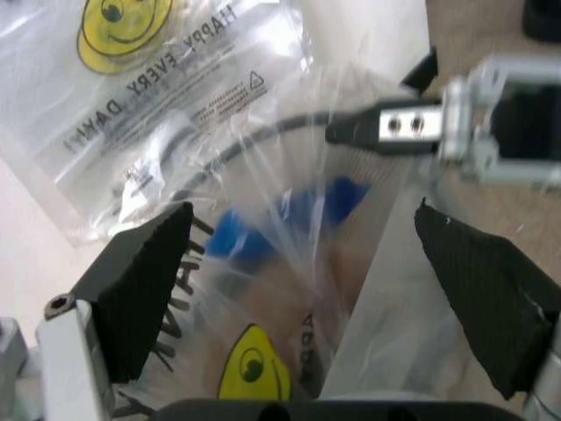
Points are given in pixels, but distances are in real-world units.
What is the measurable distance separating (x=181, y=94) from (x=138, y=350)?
0.329m

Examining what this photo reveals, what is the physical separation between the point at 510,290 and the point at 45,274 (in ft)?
1.647

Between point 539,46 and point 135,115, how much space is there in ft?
2.415

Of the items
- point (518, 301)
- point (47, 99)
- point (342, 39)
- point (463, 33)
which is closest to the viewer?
point (518, 301)

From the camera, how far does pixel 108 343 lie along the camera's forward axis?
74mm

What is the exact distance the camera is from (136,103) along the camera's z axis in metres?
0.353

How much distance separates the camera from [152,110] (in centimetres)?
36.1

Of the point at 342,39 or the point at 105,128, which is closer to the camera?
the point at 105,128

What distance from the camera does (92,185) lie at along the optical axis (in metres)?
0.346

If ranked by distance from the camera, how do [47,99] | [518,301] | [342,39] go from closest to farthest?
1. [518,301]
2. [47,99]
3. [342,39]

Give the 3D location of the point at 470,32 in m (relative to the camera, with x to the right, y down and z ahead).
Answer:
(0.464, -0.329, 0.690)

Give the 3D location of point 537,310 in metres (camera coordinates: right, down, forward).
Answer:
(0.064, 0.018, 0.071)

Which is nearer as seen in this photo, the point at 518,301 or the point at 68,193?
the point at 518,301

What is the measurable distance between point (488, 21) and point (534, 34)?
5.23 inches

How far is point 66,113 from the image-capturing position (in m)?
0.318

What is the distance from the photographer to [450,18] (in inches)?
29.86

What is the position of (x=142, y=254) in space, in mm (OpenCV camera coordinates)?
(-41, 10, 86)

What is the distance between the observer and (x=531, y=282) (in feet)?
0.254

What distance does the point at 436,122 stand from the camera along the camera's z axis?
131 mm

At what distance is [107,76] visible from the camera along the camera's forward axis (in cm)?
33.3

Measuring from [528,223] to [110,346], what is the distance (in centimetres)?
48.8

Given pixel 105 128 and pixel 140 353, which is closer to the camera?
pixel 140 353
